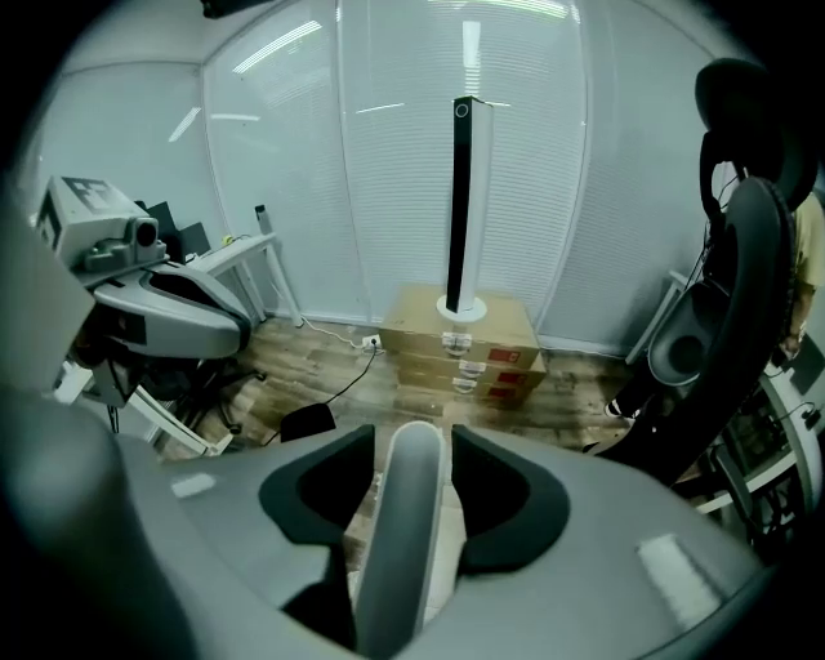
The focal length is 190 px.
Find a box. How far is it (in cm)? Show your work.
Position in the image: (414, 326)
Endpoints: (386, 315), (534, 334)
Size in the image = sqrt((534 - 386)^2 + (334 - 315)^2) = 149 px
Physical size ≈ 69.4 cm
Depth = focal length * physical size / size in the image = 190 * 69.4 / 149 = 88.5 cm
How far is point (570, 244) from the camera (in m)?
0.824
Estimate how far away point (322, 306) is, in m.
1.460
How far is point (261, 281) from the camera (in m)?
1.421
